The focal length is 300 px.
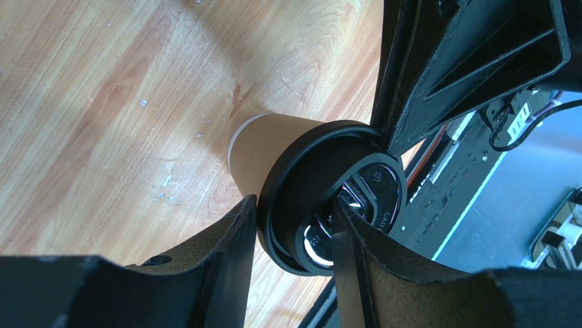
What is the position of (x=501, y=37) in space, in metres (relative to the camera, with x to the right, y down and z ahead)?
(0.081, -0.049, 0.115)

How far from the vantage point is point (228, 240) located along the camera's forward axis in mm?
89

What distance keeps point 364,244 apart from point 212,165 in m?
0.16

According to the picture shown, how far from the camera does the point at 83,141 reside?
17.6 cm

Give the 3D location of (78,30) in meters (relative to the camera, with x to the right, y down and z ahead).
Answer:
(-0.112, -0.070, 0.159)

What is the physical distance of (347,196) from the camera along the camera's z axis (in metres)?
0.14

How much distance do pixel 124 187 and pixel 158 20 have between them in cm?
10.5

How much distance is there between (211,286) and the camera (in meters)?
0.06

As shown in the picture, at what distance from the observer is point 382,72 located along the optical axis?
0.455 feet

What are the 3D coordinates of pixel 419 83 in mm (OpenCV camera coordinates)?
(52, -32, 121)

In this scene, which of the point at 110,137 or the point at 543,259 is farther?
the point at 543,259

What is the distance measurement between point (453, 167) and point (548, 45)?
28.5 cm

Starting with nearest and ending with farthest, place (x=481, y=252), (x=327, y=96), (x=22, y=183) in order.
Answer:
(x=22, y=183), (x=327, y=96), (x=481, y=252)

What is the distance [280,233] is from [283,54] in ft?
0.45

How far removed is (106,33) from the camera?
0.17 metres

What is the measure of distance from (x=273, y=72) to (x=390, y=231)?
135 millimetres

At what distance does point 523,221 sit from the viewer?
549mm

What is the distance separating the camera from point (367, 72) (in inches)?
10.34

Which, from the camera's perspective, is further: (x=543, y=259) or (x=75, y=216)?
(x=543, y=259)

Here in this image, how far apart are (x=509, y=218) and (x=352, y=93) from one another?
43.9cm

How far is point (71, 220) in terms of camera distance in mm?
187

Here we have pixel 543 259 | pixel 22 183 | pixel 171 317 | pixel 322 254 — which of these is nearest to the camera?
pixel 171 317

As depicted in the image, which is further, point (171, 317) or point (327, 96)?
point (327, 96)
